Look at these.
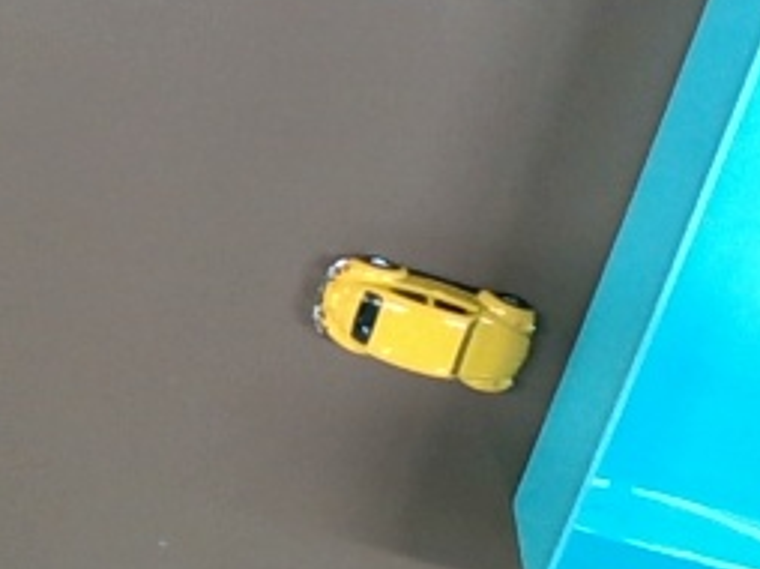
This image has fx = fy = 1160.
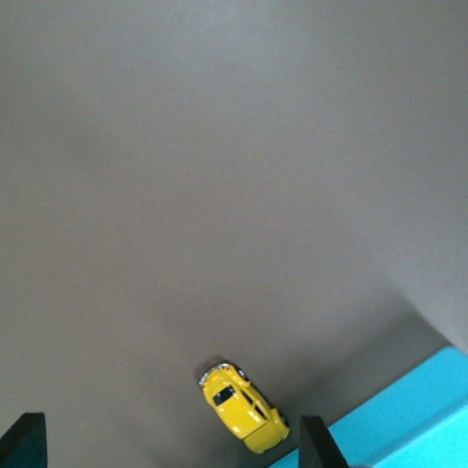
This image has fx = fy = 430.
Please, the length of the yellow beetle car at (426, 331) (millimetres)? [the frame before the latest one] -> Around 106 millimetres
